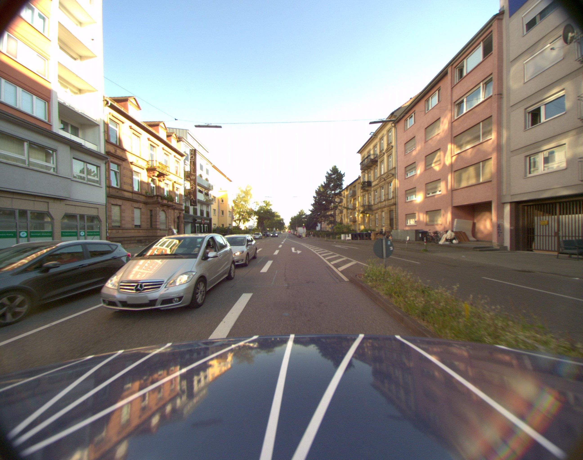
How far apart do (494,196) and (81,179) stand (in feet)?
98.4

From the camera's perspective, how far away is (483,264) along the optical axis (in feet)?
32.9

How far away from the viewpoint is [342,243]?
2652cm

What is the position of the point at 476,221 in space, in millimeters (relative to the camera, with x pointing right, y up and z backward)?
(15431, 911, -17221)

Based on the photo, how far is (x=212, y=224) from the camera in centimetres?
4180

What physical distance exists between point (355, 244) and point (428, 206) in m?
8.32

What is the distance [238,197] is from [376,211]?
107 ft

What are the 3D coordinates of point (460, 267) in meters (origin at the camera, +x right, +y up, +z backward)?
(7.70, -1.61, -9.39)

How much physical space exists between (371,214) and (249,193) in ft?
93.3

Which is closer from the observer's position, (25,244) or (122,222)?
(25,244)

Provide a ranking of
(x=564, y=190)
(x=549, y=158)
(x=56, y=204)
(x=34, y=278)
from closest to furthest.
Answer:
1. (x=34, y=278)
2. (x=564, y=190)
3. (x=549, y=158)
4. (x=56, y=204)

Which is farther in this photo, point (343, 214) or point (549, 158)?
point (343, 214)

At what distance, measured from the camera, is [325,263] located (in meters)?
10.4

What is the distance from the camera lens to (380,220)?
103ft

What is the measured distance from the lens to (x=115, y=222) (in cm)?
1882

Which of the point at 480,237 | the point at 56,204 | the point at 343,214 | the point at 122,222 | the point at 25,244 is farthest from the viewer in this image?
the point at 343,214

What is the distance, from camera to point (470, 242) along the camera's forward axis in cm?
1633

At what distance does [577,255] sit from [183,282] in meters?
15.9

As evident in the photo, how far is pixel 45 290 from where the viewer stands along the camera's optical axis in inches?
168

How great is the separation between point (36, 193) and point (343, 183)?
42109 millimetres

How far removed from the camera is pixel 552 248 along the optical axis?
11.6 meters

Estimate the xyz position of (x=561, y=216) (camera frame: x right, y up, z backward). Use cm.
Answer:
(1691, 97, -1289)

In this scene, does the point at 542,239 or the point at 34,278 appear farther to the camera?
the point at 542,239
